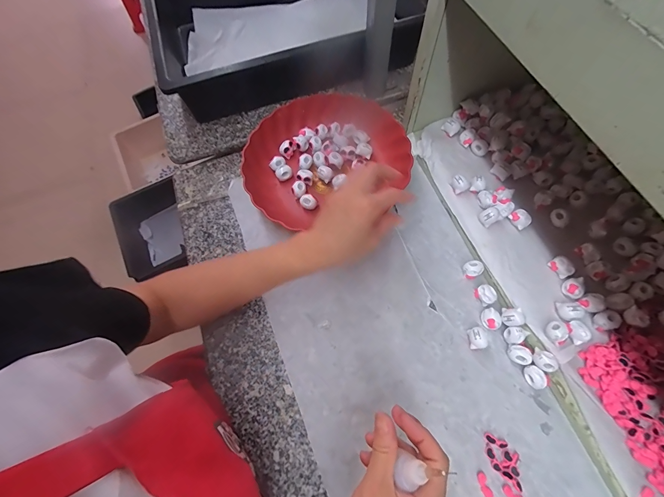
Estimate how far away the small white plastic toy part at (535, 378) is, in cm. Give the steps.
Opposite edges: (523, 368), (546, 386)
True span: about 3.4 cm
Span in pixels = sqrt((546 - 523)^2 + (386 - 368)^2) = 29 px
Focal length: about 300 px
Distance = focal length * true span / span in pixels = 300 * 3.4 / 29 = 35.2 cm
